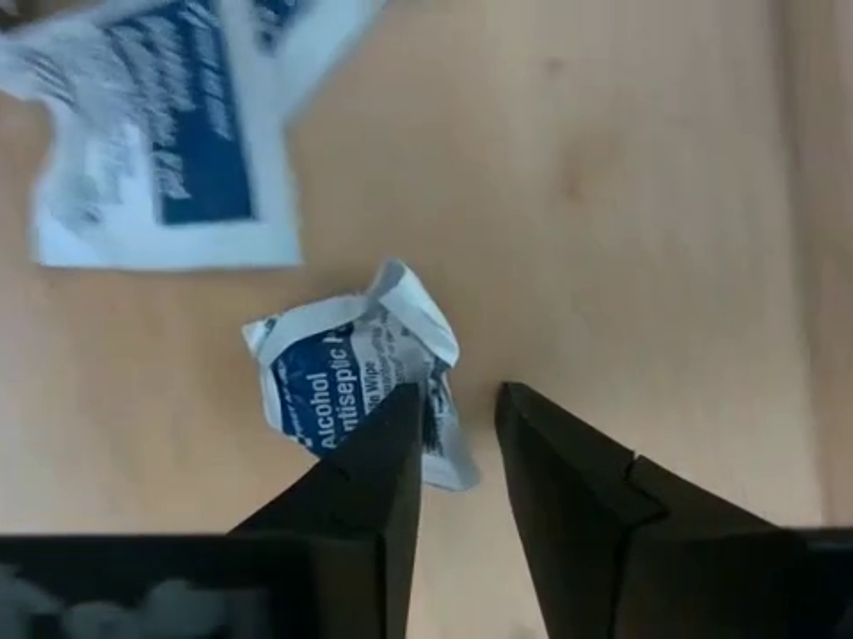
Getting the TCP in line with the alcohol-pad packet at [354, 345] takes 2.2 cm left and 1.5 cm up.
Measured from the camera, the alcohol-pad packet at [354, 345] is 10.3 cm away.
